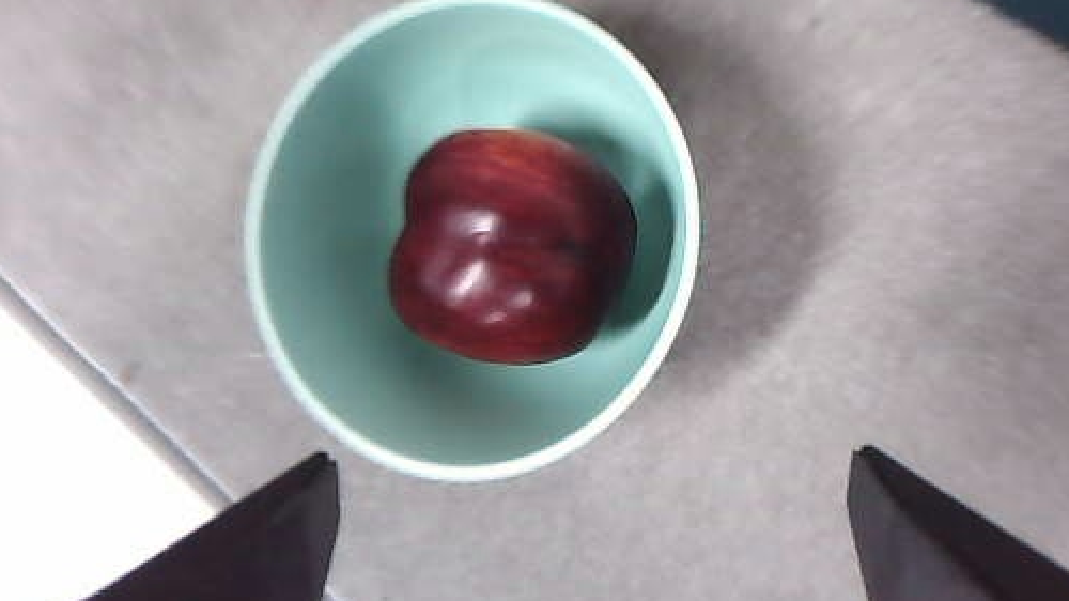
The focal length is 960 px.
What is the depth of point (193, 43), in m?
0.331
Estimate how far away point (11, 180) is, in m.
0.348
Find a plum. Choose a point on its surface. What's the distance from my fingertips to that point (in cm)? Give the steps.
Where the fingertips would meet: pixel (600, 483), depth: about 12.3 cm
Plum: pixel (509, 242), depth: about 23.3 cm
Ahead = object depth - fingertip depth = 23.3 - 12.3 = 11.0 cm
Right of the fingertips: about -2.1 cm
Down from the fingertips: about -3.2 cm
Total distance = sqrt(ahead^2 + right^2 + down^2) = sqrt(11.0^2 + (-2.1)^2 + (-3.2)^2) = 11.6 cm
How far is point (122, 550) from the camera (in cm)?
32.3
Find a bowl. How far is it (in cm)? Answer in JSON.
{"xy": [328, 351], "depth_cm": 26.6}
